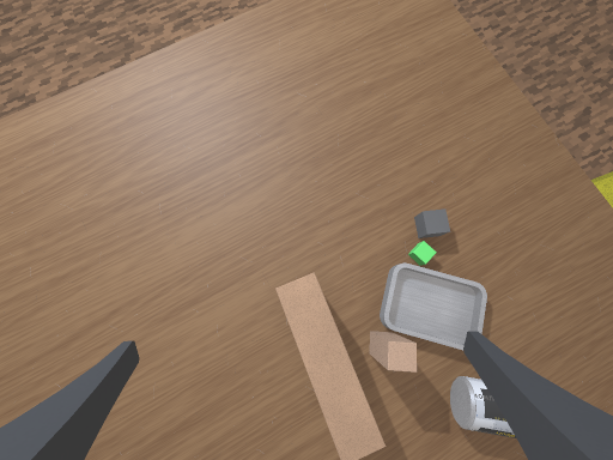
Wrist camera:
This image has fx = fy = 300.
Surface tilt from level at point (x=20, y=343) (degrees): 0°
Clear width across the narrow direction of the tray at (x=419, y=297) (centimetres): 10 cm
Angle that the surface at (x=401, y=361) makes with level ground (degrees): 0°
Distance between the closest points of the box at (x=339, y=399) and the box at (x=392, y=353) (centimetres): 4 cm
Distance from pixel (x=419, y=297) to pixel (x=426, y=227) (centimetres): 13 cm
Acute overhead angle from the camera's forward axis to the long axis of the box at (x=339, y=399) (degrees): 25°
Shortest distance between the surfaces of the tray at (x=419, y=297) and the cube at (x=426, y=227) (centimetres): 6 cm
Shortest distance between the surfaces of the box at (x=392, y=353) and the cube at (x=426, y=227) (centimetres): 18 cm
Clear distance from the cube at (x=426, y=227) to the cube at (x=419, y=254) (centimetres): 1 cm
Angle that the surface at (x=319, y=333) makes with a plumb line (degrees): 90°
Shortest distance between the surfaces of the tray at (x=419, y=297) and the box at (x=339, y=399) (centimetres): 8 cm
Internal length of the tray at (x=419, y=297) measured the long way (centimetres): 15 cm
